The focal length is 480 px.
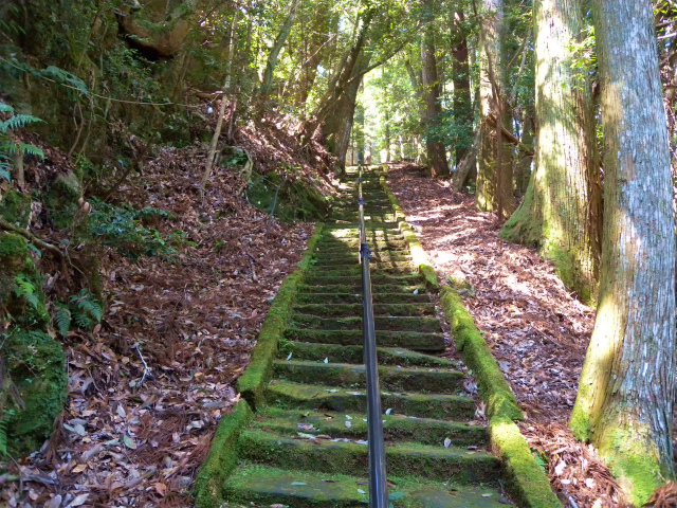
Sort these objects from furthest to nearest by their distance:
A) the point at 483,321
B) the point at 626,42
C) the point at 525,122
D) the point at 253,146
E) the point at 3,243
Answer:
the point at 525,122 → the point at 253,146 → the point at 483,321 → the point at 626,42 → the point at 3,243

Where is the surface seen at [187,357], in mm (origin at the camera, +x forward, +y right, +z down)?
(4535, -1411, 965)

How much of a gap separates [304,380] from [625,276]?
295 cm

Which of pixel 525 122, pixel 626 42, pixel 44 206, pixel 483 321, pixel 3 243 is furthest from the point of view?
pixel 525 122

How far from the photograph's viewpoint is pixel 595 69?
24.4 ft

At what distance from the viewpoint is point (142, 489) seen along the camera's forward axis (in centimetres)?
296

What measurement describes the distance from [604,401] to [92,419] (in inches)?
147

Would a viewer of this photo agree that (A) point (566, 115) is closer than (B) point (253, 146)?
Yes

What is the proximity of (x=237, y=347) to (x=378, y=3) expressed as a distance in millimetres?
12739

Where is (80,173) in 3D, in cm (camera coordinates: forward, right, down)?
(531, -282, -89)

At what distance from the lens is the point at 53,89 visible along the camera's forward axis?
5449 mm

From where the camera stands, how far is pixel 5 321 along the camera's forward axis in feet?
10.1

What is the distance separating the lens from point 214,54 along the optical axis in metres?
9.83

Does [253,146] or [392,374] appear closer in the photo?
[392,374]

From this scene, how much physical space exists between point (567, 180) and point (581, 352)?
2.99 metres

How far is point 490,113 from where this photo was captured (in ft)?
36.7

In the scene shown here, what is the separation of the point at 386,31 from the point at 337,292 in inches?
472

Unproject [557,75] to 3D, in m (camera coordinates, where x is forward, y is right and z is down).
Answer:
(7.51, 3.40, -2.76)

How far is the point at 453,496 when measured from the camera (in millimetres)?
3318

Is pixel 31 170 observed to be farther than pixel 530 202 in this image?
No

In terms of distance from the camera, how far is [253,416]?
4.04 m

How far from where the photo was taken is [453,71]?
16547 mm

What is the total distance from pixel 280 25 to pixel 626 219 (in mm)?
11780
